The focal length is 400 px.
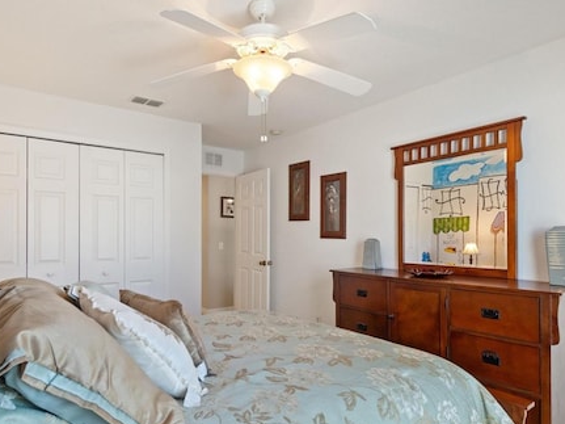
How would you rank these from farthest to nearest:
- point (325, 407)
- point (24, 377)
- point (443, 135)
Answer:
point (443, 135)
point (325, 407)
point (24, 377)

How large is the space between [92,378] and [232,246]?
5.84 m

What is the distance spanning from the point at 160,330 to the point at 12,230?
2.69 metres

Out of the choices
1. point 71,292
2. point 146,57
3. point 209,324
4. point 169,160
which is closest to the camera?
point 71,292

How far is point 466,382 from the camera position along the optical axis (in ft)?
4.76

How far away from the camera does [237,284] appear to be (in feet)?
16.8

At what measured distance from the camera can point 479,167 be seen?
9.62ft

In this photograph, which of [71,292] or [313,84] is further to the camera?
[313,84]

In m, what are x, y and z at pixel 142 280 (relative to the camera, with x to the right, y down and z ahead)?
(-1.37, 0.67, 3.73)

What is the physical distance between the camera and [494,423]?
4.65ft

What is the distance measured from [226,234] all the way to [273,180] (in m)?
2.04

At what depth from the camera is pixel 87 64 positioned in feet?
9.03

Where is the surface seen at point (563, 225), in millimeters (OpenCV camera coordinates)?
(1706, 90, 2551)

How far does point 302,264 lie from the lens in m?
4.39

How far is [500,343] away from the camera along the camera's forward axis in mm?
2284

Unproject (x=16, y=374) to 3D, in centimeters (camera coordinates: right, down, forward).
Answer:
(-51, 31, 71)

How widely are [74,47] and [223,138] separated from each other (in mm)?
2273

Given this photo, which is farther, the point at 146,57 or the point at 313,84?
the point at 313,84

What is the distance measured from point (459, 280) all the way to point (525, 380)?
0.69 meters

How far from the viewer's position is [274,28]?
1.94 meters

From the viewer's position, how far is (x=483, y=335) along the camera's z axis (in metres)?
2.36

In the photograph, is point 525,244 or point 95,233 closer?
point 525,244

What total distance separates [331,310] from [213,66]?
8.85 feet
